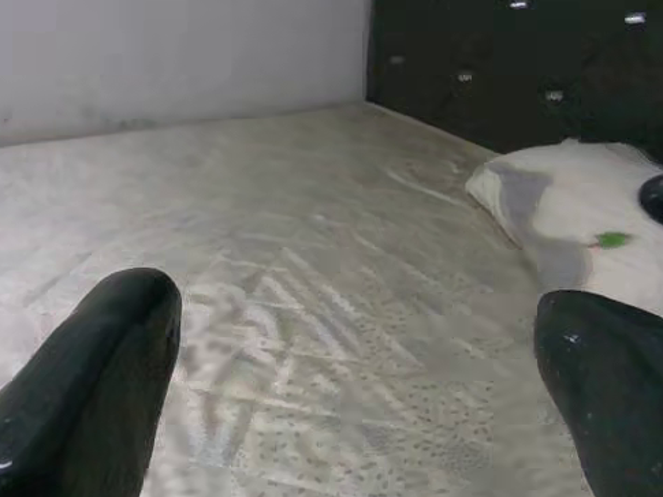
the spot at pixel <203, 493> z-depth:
503 millimetres
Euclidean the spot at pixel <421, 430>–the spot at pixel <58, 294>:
530 millimetres
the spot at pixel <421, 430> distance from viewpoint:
586 millimetres
